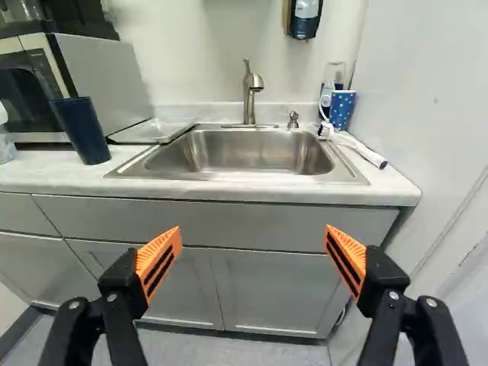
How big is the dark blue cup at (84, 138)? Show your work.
Real size ~ 16.7 cm
Edges: (68, 98), (94, 163)
Size in the image = sqrt((94 - 68)**2 + (163 - 98)**2) = 70 px
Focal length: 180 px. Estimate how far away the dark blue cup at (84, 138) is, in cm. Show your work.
Distance = focal length * real size / size in the image = 180 * 16.7 / 70 = 42.9 cm
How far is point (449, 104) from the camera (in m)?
0.310
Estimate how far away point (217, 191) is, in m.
0.404
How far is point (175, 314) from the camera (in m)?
0.781
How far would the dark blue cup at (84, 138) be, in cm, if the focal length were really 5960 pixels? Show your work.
Distance = focal length * real size / size in the image = 5960 * 16.7 / 70 = 1421.9 cm
